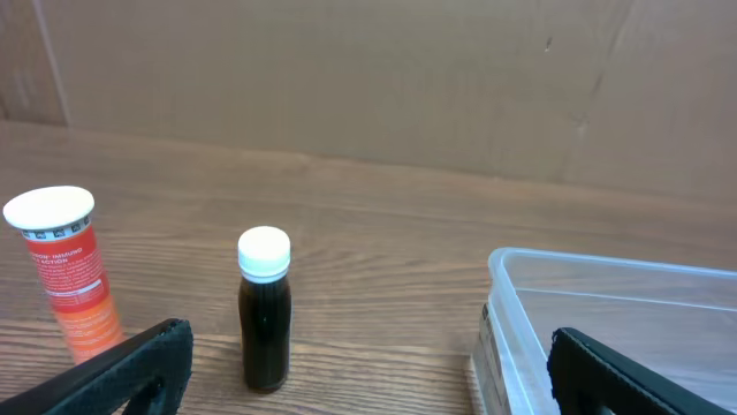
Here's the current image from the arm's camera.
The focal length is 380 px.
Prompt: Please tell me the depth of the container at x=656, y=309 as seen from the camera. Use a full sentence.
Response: The camera's distance to the container at x=656, y=309 comes out to 292 millimetres.

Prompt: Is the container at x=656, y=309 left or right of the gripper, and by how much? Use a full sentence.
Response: Laterally, the container at x=656, y=309 lies away from the gripper tips by 227 millimetres right.

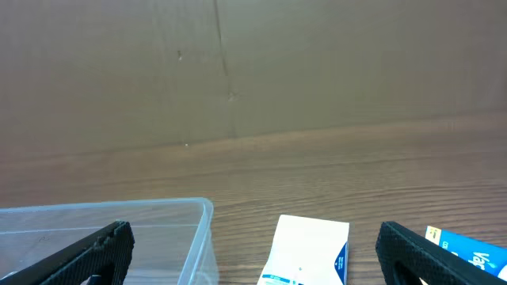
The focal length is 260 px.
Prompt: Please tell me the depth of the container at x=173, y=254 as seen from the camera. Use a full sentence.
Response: The camera's distance to the container comes out to 315 millimetres.

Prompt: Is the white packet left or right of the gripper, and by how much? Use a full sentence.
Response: Laterally, the white packet lies away from the gripper tips by 58 millimetres right.

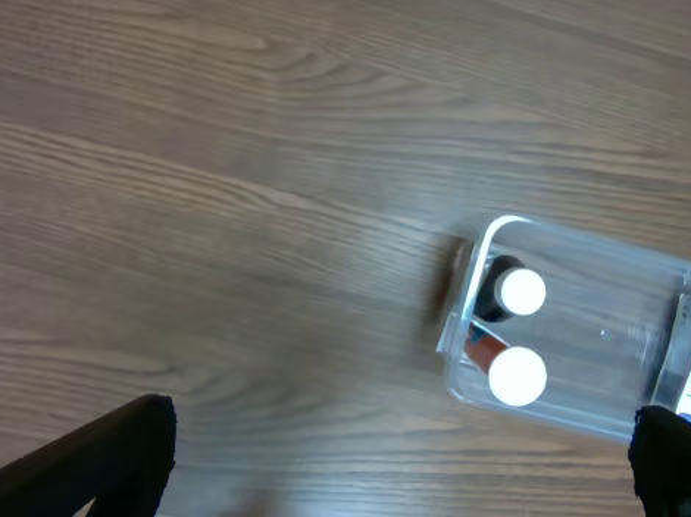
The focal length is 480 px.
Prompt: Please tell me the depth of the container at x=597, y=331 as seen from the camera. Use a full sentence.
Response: The camera's distance to the container at x=597, y=331 comes out to 433 millimetres.

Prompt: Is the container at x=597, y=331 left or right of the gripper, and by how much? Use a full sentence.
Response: Laterally, the container at x=597, y=331 lies away from the gripper tips by 177 millimetres right.

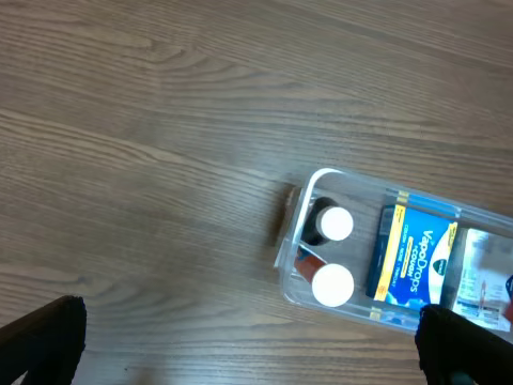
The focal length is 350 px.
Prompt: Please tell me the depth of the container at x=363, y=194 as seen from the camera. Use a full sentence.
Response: The camera's distance to the container at x=363, y=194 comes out to 431 millimetres.

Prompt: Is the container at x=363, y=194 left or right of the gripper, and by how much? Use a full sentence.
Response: Laterally, the container at x=363, y=194 lies away from the gripper tips by 140 millimetres right.

